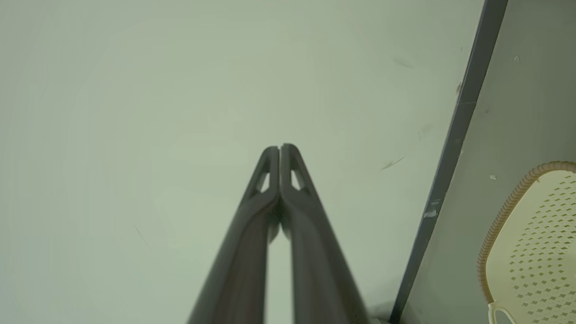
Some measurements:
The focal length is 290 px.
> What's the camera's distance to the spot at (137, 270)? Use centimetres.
84.0cm
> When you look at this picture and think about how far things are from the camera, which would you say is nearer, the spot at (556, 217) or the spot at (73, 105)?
The spot at (556, 217)
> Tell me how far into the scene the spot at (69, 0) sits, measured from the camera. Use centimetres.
40.5cm
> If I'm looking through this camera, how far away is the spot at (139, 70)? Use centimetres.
49.4cm
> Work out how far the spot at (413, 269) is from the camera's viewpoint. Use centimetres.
106.6cm
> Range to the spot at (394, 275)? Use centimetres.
108.8cm
